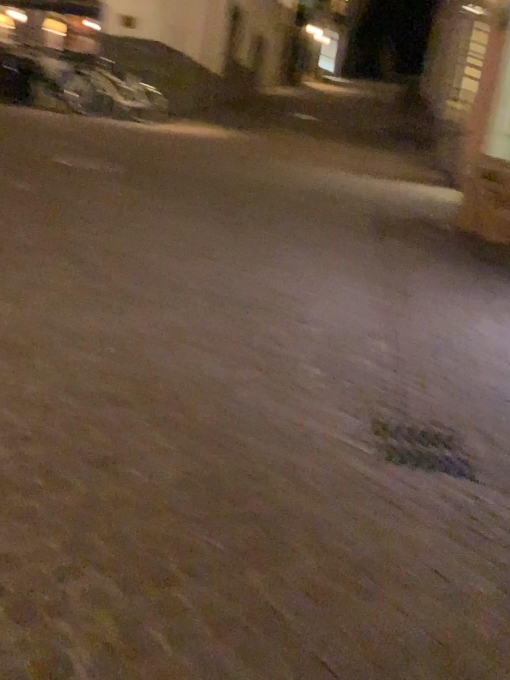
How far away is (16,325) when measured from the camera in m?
3.72

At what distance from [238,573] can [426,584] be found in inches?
21.4

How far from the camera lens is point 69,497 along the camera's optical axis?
2.40 metres

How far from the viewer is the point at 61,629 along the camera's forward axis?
1.83 meters

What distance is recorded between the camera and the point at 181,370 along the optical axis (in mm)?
3610

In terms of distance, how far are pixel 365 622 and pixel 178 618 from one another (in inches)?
19.2

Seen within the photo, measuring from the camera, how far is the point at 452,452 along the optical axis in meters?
3.29

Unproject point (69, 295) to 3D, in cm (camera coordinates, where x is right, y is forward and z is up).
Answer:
(-101, 429, 24)

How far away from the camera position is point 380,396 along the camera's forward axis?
12.3 feet

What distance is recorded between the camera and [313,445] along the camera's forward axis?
310 centimetres

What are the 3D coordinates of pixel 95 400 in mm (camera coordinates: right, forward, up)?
(-629, 3127, -239)

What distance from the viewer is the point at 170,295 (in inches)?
182

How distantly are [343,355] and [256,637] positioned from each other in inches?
95.3

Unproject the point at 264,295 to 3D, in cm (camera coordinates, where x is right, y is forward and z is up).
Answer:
(6, 498, 28)

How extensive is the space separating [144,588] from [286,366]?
1984 millimetres

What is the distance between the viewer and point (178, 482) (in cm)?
262
